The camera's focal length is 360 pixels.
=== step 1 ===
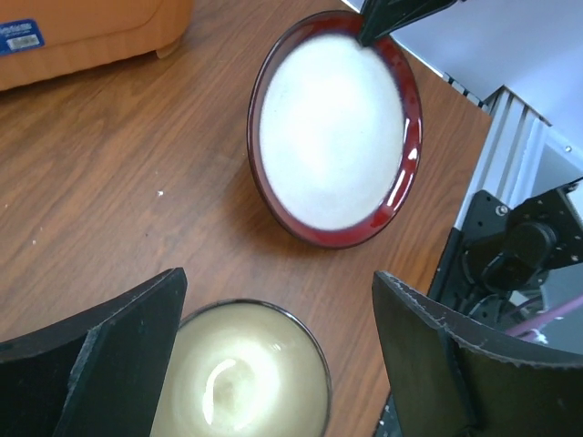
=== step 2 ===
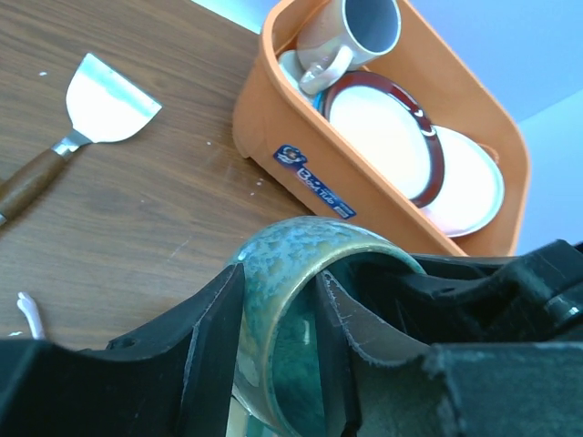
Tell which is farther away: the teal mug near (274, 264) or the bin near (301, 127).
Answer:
the bin
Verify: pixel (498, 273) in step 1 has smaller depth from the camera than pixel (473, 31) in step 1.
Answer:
yes
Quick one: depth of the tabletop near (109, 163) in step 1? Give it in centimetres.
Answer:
around 31.9 centimetres
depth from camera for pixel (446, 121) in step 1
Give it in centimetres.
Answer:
around 47.9 centimetres
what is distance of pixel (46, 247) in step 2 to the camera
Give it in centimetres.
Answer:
around 34.2 centimetres
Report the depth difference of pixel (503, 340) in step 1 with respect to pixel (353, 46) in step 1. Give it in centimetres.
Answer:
around -23.2 centimetres
